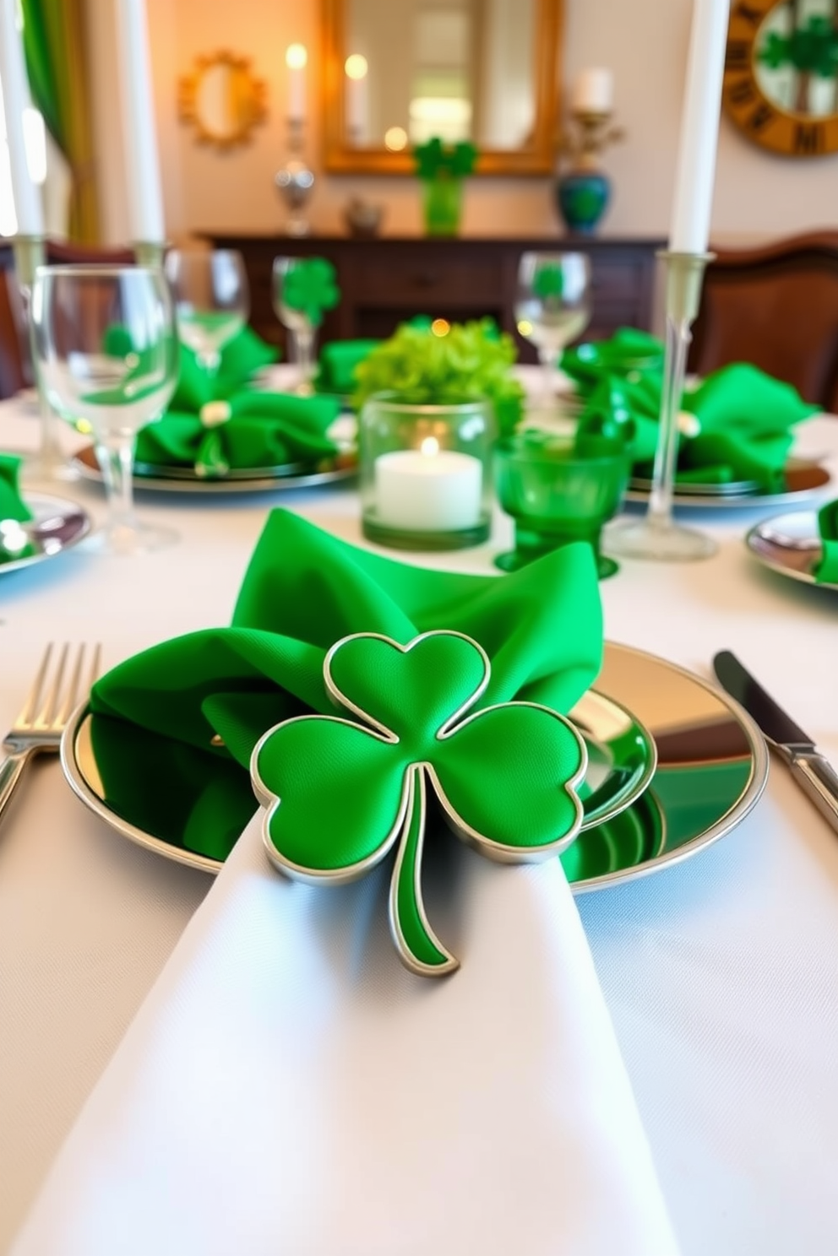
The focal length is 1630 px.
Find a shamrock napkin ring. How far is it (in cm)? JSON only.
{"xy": [399, 764], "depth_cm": 65.0}
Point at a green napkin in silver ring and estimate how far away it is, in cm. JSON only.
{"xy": [291, 646], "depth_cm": 70.9}
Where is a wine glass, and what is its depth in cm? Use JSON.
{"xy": [107, 373], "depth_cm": 104.5}
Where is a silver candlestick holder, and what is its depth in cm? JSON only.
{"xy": [661, 495], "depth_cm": 111.1}
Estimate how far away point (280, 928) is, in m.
0.607
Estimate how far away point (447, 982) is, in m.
0.600
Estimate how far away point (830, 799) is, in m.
0.742
